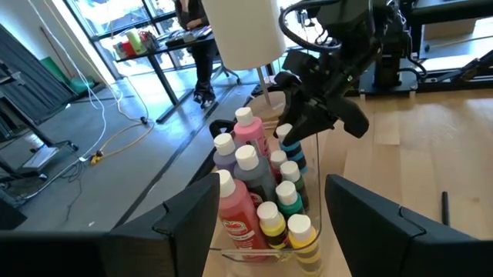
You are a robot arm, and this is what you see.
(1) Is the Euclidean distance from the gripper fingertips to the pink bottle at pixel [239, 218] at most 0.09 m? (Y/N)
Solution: N
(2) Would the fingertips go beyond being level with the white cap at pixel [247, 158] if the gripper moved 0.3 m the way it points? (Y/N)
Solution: Y
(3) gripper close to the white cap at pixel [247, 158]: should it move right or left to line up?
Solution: left
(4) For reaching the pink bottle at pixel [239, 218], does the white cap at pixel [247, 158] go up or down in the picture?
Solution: down
